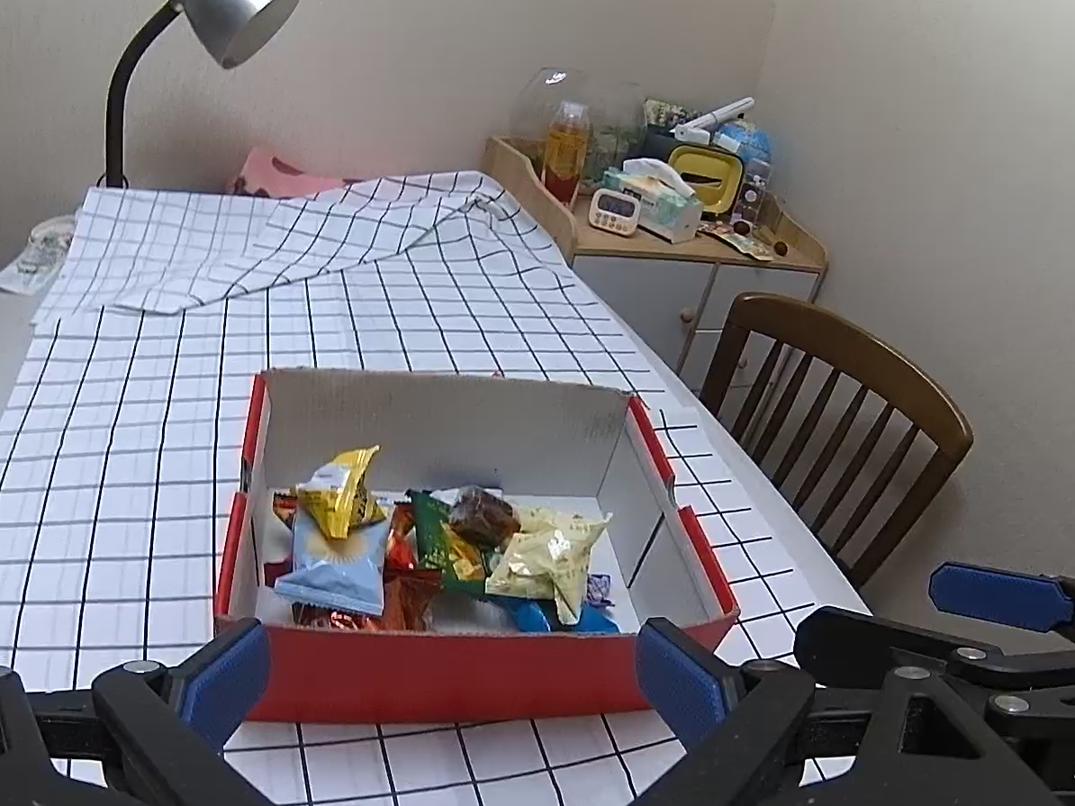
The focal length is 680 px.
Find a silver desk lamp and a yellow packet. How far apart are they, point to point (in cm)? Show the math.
Silver desk lamp: pixel (233, 6), depth ~ 62.5 cm
Yellow packet: pixel (338, 498), depth ~ 38.0 cm
Difference across the image ~ 58.8 cm
Depth difference = 62.5 - 38.0 = 24.5 cm
Total distance = sqrt(difference across the image**2 + depth difference**2) = sqrt(58.8**2 + 24.5**2) = 63.7 cm
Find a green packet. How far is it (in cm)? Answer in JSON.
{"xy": [443, 551], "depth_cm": 43.8}
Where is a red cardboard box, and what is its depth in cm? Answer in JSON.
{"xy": [563, 446], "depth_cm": 53.5}
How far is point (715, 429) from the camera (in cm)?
68.9
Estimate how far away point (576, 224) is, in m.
0.939
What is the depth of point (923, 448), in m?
0.912
